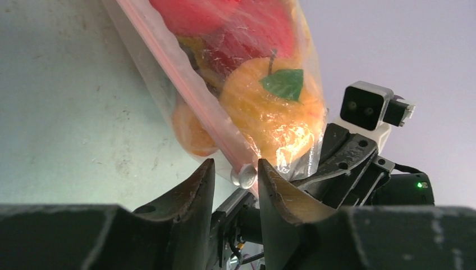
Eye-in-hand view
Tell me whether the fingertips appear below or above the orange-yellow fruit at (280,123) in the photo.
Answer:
In the photo, the fingertips are below the orange-yellow fruit at (280,123).
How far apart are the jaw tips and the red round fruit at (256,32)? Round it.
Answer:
Close to 3 in.
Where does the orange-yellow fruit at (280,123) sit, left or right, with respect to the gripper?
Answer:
For the orange-yellow fruit at (280,123), it's right.
